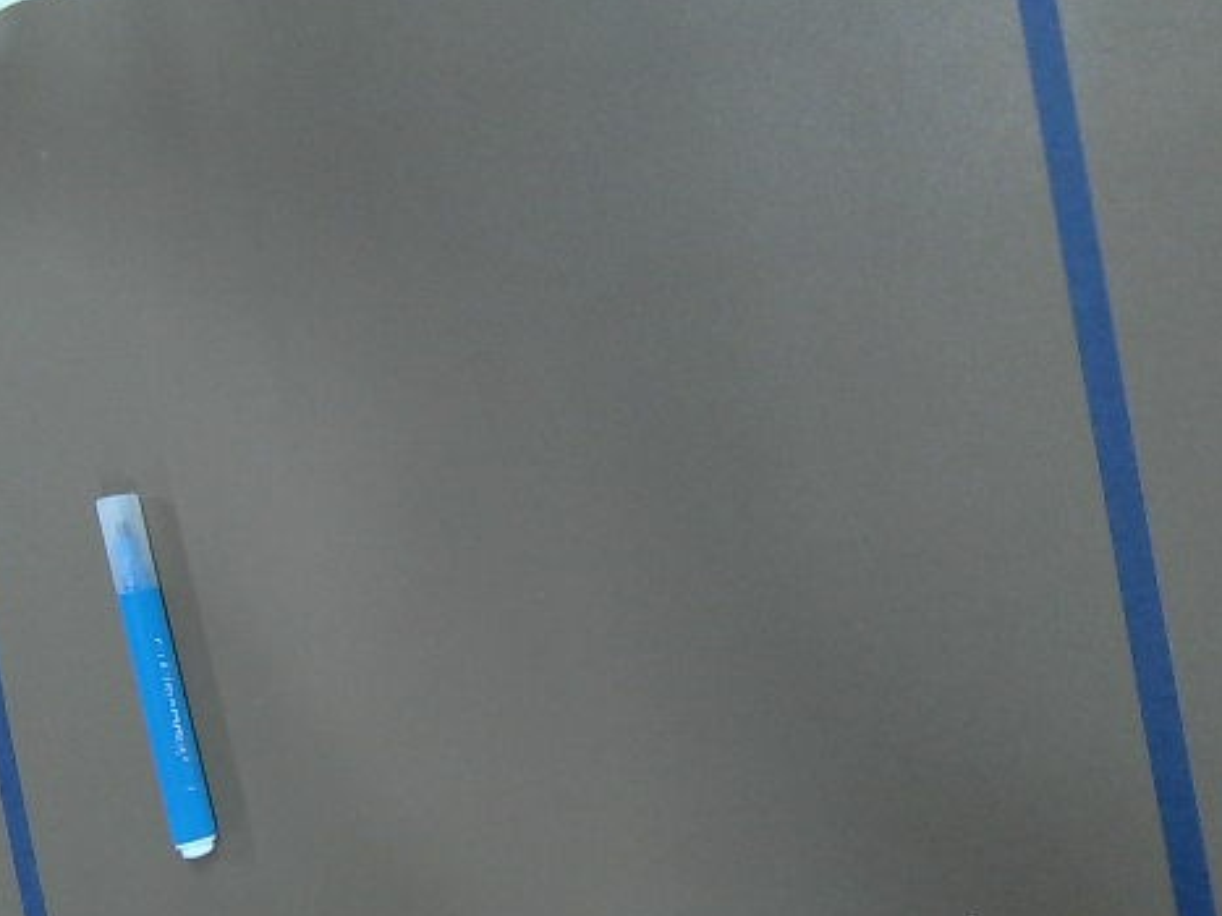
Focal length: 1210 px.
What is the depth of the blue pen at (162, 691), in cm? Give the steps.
True span ≈ 13.4 cm
Endpoints: (117, 494), (200, 857)
Span in the image = √((200 - 117)² + (857 - 494)²) = 372 px
Distance from the camera = focal length × true span / span in the image = 1210 × 13.4 / 372 = 43.6 cm
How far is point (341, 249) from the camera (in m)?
0.417
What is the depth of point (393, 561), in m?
0.417
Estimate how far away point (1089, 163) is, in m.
0.348
